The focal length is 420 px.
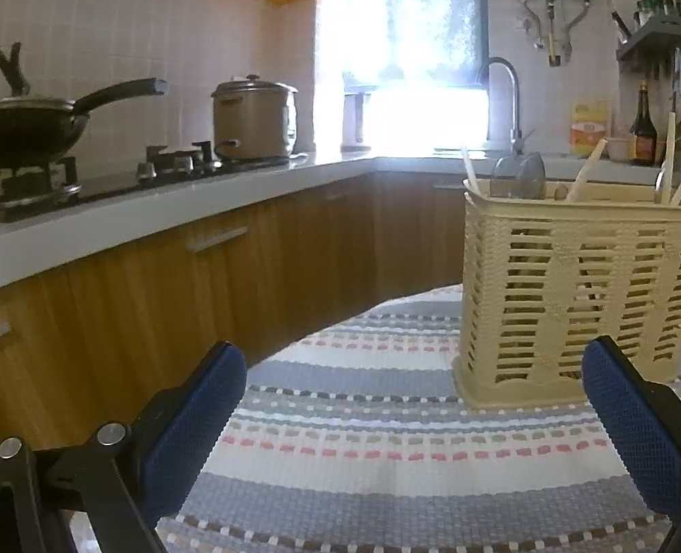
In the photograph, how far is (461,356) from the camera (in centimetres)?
29.8

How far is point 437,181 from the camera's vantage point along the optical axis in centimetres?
126.4

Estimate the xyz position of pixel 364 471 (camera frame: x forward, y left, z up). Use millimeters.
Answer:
(227, -9, -114)

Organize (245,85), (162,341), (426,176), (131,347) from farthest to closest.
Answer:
1. (426,176)
2. (245,85)
3. (162,341)
4. (131,347)

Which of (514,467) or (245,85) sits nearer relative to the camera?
(514,467)

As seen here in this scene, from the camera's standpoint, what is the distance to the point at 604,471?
194mm

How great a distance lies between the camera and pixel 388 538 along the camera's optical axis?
0.18m

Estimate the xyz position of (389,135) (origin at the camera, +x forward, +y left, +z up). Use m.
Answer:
(1.829, -0.213, 0.642)

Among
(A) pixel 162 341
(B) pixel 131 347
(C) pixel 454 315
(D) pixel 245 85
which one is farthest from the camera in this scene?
(D) pixel 245 85

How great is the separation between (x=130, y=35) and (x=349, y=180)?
821 mm

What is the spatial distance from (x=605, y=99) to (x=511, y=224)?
1663 millimetres

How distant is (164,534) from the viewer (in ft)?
0.59

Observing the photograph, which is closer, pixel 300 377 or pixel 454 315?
pixel 300 377

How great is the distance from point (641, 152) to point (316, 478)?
1.28 meters

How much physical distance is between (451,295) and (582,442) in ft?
0.80

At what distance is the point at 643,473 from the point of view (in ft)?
0.21

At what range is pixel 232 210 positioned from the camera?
0.73 meters

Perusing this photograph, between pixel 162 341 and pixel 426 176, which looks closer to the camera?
pixel 162 341

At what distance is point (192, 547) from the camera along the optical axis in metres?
0.17

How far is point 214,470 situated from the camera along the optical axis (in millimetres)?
228

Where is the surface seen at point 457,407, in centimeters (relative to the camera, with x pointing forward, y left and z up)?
(27.4, -7.8, -9.2)

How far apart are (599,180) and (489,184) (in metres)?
1.03

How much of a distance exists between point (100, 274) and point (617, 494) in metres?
0.58
